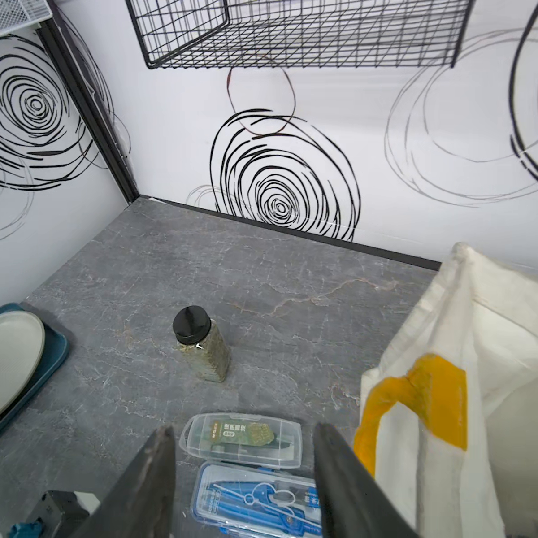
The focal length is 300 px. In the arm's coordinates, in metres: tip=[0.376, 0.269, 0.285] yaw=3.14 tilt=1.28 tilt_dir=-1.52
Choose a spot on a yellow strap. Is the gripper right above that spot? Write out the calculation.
Yellow strap: pixel (431, 389)
Going straight down, the gripper lands: below the image
Offset right in the image ≈ 0.086 m
Offset up in the image ≈ 0.039 m
Image right, in the arm's axes = (cos(yaw), sin(yaw)) = (cos(3.14), sin(3.14)) = (-1.000, 0.002)
Image up, in the arm's axes = (-sin(yaw), cos(yaw)) = (-0.002, -1.000)
Move = offset right × image right + offset up × image up = 0.086 × (-1.000, 0.002) + 0.039 × (-0.002, -1.000) = (-0.086, -0.039) m
Target = tip + move = (0.376, 0.269) + (-0.086, -0.039) = (0.290, 0.230) m
Distance to move = √((-0.086)² + (-0.039)²) = 0.094 m
Lined up (within 0.02 m)? 0.094 ≥ 0.02, so no
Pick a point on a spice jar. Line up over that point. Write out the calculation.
Spice jar: pixel (204, 348)
Going straight down, the gripper lands: below the image
Offset right in the image ≈ -0.081 m
Offset up in the image ≈ 0.157 m
Image right, in the arm's axes = (cos(yaw), sin(yaw)) = (cos(3.14), sin(3.14)) = (-1.000, 0.002)
Image up, in the arm's axes = (-sin(yaw), cos(yaw)) = (-0.002, -1.000)
Move = offset right × image right + offset up × image up = -0.081 × (-1.000, 0.002) + 0.157 × (-0.002, -1.000) = (0.081, -0.157) m
Target = tip + move = (0.376, 0.269) + (0.081, -0.157) = (0.457, 0.112) m
Distance to move = √(0.081² + (-0.157)²) = 0.177 m
Lined up already (within 0.02 m)? 0.177 ≥ 0.02, so no
